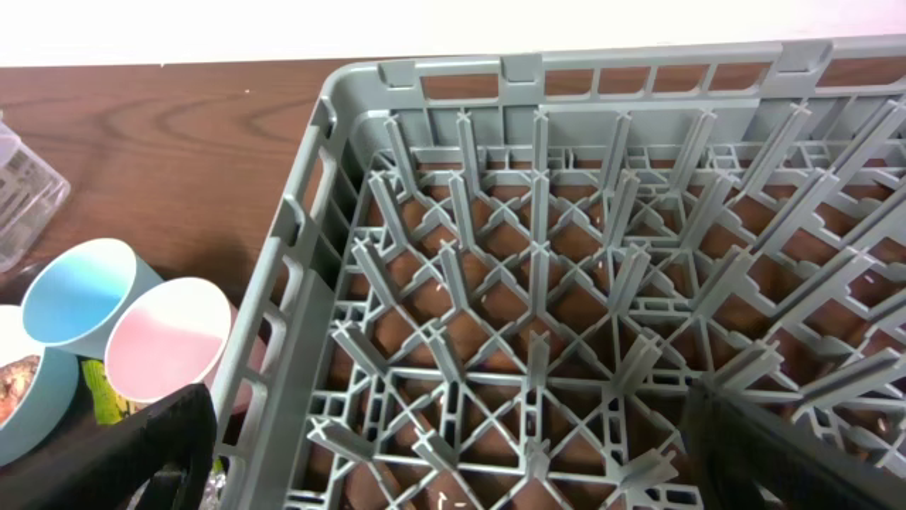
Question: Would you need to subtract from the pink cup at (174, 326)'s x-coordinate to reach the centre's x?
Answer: No

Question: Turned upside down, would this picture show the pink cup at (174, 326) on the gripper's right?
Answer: Yes

